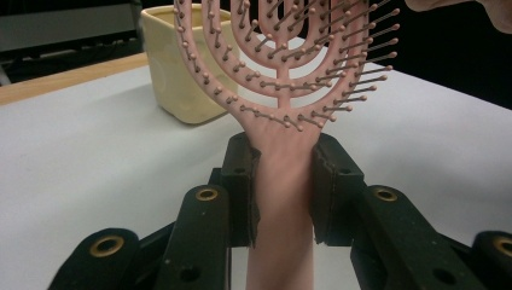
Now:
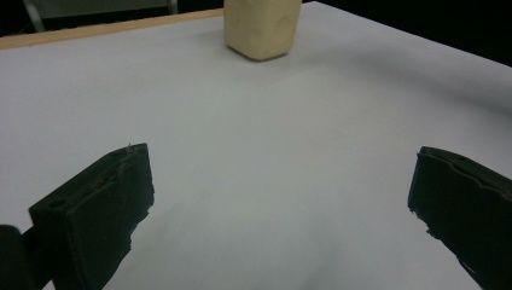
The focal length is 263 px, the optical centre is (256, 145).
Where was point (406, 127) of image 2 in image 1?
hidden
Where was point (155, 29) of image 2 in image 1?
[79, 89]
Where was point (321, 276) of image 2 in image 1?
out of view
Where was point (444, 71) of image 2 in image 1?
[410, 115]
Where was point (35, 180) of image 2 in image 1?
out of view
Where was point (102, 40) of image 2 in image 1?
[4, 112]
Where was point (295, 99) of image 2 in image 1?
hidden
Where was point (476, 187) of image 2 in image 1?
on the gripper
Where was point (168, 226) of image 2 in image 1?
out of view
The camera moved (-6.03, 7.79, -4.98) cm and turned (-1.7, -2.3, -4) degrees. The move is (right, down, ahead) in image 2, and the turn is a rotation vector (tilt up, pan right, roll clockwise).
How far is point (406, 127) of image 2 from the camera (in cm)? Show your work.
In image 1: hidden, so can't triangulate
Depth: about 28.1 cm
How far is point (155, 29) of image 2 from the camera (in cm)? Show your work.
In image 1: (79, 89)
Lens distortion: small
With the camera's turn undone = (79, 89) rotated by (1.7, 2.3, 4) degrees = (97, 71)
Disparity in x = 97 - 155 = -58 px
Pixels from centre = 97 - 256 = -159 px
Depth = (focal length * move right - pixels from centre * move ahead) / disparity = (263 * (-6.03) - (-159) * (-4.98)) / (-58) = (-1585.89 - 791.82) / (-58) = -2377.71 / (-58) = 41.0 cm
